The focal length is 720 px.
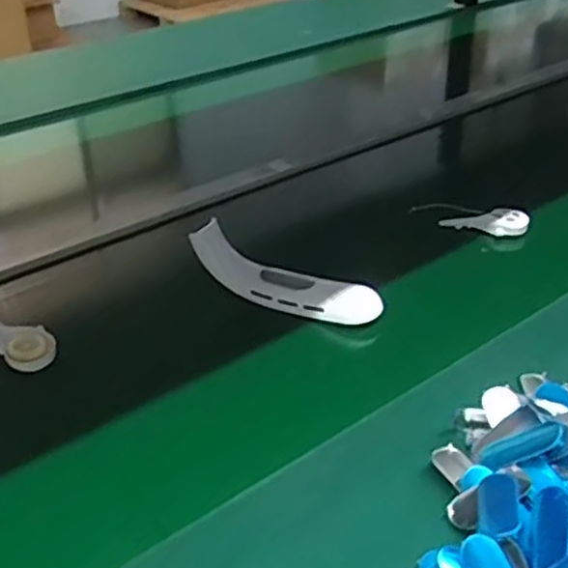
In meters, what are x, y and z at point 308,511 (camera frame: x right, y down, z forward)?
(0.016, 0.148, 0.478)

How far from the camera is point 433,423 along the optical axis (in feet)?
1.846

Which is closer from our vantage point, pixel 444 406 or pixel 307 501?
pixel 307 501

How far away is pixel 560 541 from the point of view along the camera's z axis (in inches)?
16.86

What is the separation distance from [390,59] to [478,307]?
6.646 feet

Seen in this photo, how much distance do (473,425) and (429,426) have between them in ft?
0.107

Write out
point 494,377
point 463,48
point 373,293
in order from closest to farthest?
point 494,377 → point 373,293 → point 463,48

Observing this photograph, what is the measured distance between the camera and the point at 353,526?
47.6 centimetres

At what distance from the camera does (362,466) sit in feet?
1.702

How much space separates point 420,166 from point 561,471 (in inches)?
54.95

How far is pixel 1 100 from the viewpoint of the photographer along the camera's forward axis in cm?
228.2

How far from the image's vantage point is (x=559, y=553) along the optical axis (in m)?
0.423

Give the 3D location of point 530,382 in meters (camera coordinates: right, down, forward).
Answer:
(0.200, 0.079, 0.597)

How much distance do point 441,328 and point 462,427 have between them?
19.7cm

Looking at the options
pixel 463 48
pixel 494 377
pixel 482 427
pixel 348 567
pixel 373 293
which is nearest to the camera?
pixel 348 567

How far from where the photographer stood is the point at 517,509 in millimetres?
465

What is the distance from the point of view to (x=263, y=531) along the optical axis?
46.0 centimetres

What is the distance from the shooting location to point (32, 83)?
7.826 ft

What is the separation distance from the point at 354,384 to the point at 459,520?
212 millimetres

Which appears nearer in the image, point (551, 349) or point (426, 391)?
point (426, 391)

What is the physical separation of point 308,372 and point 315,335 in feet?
0.115

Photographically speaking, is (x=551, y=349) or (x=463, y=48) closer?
(x=551, y=349)

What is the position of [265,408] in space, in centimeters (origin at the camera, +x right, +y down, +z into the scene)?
(-1.8, 11.6, 67.9)
